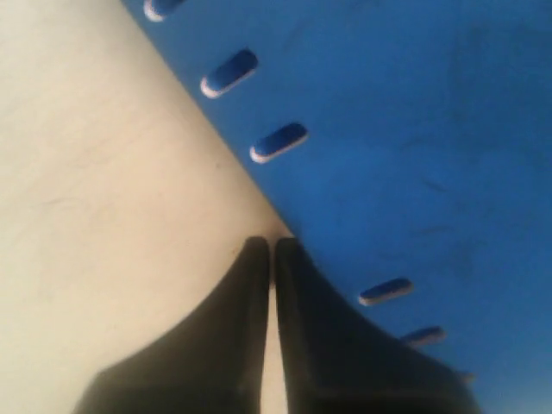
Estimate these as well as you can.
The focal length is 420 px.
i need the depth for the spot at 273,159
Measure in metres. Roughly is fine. Maybe 0.12 m.
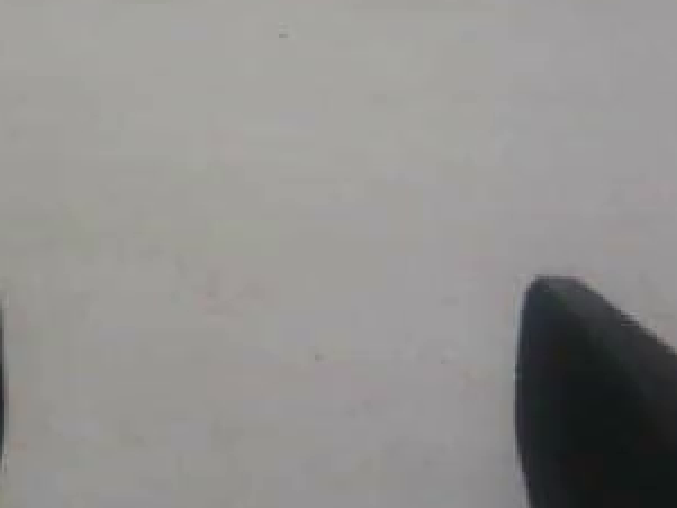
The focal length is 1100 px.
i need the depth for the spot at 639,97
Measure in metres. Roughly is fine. Maybe 0.54 m.
